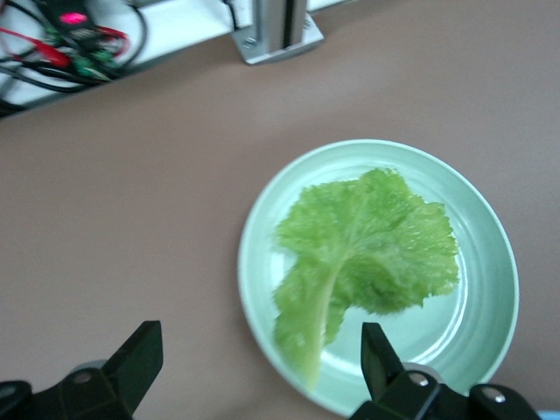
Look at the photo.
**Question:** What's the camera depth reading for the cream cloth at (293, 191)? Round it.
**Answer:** Not in this picture

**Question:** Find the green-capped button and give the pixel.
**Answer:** Not in the image

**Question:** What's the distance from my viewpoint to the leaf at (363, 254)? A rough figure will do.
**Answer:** 246 millimetres

